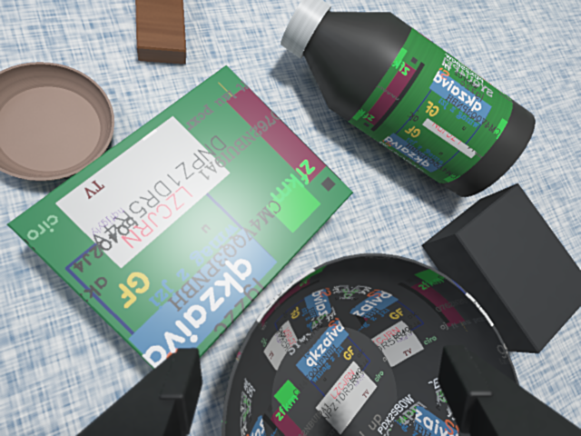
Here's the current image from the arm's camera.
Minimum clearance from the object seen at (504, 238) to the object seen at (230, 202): 2 in
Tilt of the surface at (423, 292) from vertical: 23°
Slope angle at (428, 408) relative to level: 52°
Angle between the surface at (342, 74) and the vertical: 23°
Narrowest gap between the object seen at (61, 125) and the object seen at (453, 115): 4 in
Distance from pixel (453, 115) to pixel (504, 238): 3 in
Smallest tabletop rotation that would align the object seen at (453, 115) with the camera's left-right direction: 29°
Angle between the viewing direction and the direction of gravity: 22°
